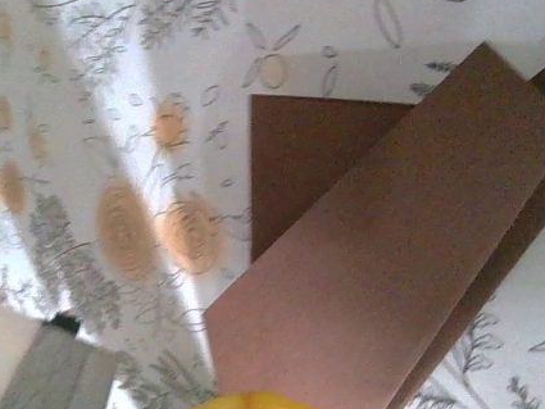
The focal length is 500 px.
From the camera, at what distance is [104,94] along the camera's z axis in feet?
0.637

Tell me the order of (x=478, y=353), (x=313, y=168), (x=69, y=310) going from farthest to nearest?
(x=69, y=310) > (x=313, y=168) > (x=478, y=353)

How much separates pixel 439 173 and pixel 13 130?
227 millimetres

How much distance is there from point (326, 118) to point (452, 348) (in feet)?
0.207

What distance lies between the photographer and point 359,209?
0.367ft

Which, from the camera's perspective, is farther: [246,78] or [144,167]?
[144,167]

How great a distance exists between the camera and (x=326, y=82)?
129 millimetres

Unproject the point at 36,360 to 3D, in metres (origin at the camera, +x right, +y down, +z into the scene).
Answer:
(-0.058, 0.038, 0.118)

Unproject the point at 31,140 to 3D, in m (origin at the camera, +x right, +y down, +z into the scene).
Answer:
(-0.119, -0.032, 0.241)

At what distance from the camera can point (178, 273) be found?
0.594 ft

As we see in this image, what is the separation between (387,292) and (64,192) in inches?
6.69

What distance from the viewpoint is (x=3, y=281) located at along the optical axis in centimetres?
29.7

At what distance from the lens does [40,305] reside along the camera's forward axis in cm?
26.6

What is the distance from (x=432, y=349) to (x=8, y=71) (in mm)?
236

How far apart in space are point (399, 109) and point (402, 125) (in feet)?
0.044

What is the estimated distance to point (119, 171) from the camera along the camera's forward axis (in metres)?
0.195

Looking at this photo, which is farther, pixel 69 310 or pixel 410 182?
pixel 69 310

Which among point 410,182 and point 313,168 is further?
point 313,168

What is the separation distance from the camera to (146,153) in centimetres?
18.2

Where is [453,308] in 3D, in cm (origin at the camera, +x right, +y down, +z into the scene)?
(3.8, 2.2, 10.7)

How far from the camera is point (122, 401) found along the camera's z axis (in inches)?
8.80

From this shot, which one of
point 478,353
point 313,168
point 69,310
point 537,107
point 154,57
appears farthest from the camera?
point 69,310

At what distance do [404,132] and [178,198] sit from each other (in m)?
0.092
